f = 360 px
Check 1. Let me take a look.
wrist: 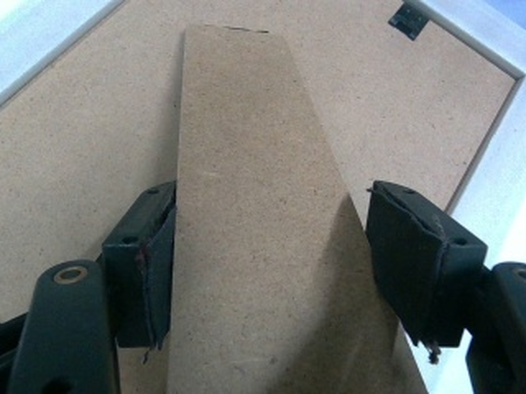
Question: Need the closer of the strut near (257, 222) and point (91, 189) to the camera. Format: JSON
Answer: {"estimate": "strut near (257, 222)"}

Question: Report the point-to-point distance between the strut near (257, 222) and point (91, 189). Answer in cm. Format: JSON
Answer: {"estimate_cm": 9.1}

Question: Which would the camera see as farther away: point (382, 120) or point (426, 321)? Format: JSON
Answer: {"estimate": "point (382, 120)"}

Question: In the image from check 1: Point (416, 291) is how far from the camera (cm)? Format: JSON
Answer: {"estimate_cm": 7.3}

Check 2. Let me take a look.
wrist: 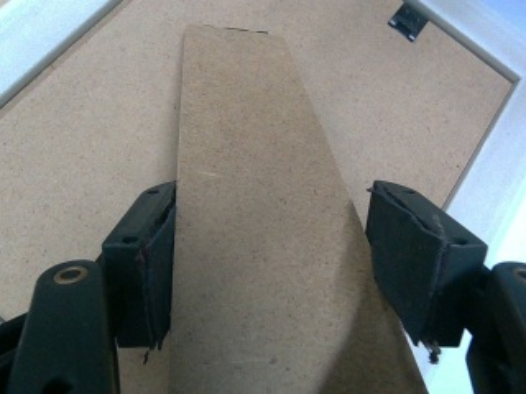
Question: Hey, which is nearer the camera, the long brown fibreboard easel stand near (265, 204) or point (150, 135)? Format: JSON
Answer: {"estimate": "long brown fibreboard easel stand near (265, 204)"}

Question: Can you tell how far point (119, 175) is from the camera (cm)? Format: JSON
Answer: {"estimate_cm": 14.1}

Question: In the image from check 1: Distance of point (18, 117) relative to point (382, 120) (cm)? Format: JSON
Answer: {"estimate_cm": 16.5}

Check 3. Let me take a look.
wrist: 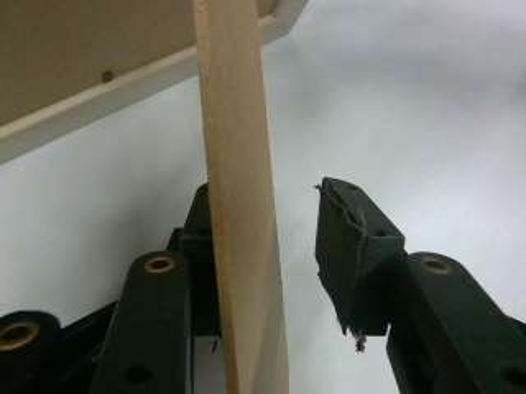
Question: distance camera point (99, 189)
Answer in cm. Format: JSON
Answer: {"estimate_cm": 15.9}

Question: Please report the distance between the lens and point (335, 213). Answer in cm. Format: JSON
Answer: {"estimate_cm": 9.0}

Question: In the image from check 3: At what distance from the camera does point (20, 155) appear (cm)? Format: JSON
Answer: {"estimate_cm": 16.1}

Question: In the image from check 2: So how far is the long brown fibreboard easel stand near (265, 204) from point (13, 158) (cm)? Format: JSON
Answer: {"estimate_cm": 11.1}

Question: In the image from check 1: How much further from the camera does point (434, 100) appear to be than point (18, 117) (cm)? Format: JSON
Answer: {"estimate_cm": 3.1}

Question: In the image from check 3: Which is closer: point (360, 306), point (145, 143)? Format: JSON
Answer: {"estimate": "point (360, 306)"}

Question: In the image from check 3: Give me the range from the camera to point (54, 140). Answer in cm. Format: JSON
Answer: {"estimate_cm": 16.8}

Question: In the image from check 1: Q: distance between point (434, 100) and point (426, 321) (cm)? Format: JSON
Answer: {"estimate_cm": 14.1}

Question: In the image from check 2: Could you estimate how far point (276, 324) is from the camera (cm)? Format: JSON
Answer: {"estimate_cm": 7.6}

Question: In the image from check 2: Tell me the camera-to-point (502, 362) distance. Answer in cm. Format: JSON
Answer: {"estimate_cm": 6.4}

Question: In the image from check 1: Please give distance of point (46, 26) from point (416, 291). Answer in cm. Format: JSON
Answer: {"estimate_cm": 19.4}

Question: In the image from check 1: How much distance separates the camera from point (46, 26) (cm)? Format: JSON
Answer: {"estimate_cm": 16.7}

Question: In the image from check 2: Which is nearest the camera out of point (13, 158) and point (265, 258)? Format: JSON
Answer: {"estimate": "point (265, 258)"}

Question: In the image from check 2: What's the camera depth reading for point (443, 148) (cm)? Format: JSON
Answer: {"estimate_cm": 18.3}

